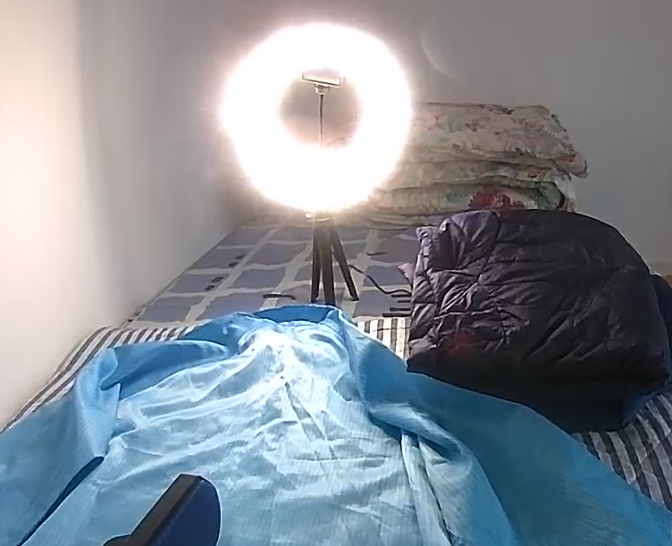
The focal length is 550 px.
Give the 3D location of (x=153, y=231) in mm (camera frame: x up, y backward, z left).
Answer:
(102, -1248, 435)

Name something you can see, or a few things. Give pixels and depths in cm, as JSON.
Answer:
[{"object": "dark quilted jacket", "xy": [535, 305], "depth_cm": 57.4}]

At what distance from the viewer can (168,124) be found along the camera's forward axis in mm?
1288

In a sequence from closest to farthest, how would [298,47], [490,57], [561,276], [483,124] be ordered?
[561,276] → [298,47] → [483,124] → [490,57]

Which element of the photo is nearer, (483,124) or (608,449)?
(608,449)

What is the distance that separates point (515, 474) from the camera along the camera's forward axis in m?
0.484

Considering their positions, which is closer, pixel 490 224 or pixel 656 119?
pixel 490 224

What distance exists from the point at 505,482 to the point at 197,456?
351 mm

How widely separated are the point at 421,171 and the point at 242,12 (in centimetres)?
86.4

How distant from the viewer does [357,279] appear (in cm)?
114.5

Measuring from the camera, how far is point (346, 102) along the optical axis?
0.861 metres

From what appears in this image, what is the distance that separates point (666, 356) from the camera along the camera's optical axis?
479mm

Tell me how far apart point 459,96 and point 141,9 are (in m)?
1.072

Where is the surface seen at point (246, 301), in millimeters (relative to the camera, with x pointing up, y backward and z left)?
(-54, -1074, 178)

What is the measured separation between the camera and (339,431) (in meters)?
0.630

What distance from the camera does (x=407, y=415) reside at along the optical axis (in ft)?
1.966

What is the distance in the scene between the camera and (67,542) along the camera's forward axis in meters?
0.475

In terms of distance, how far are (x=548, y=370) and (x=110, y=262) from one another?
2.917 feet
